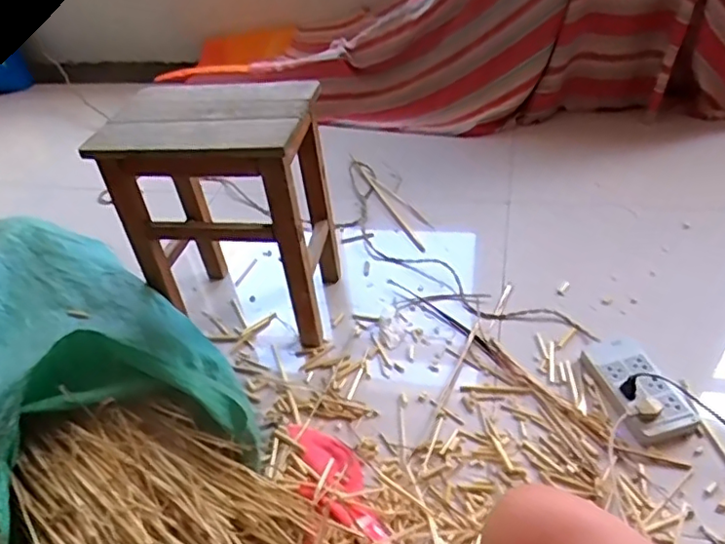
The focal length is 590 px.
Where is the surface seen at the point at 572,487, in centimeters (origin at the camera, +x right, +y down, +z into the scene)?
(32.3, 33.2, 91.5)

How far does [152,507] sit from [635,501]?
0.697 metres

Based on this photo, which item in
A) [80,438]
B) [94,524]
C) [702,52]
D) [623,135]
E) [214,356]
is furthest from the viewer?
[623,135]

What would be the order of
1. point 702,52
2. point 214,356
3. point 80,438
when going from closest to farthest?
1. point 80,438
2. point 214,356
3. point 702,52

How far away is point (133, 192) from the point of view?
1.022m

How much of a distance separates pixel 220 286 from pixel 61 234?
1.105ft

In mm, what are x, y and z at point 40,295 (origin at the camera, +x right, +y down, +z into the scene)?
(-614, 46, 1135)

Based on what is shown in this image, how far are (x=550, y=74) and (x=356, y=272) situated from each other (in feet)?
2.964

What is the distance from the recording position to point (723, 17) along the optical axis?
5.038 ft

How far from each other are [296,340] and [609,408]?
1.978 ft

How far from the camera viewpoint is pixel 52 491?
0.842 metres

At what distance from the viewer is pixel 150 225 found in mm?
1101

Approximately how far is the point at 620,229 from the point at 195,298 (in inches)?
40.67

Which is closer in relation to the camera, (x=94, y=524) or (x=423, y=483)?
(x=94, y=524)

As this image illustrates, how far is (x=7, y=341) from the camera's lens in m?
1.061

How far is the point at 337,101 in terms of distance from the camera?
6.783 feet

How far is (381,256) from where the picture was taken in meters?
1.404

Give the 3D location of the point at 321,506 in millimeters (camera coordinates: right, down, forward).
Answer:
(-62, 348, 883)

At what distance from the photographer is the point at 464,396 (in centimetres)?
106.3

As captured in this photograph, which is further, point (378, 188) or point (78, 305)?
point (378, 188)

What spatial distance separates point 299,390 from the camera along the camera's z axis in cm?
110.5

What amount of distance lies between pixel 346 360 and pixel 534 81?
107.3 centimetres
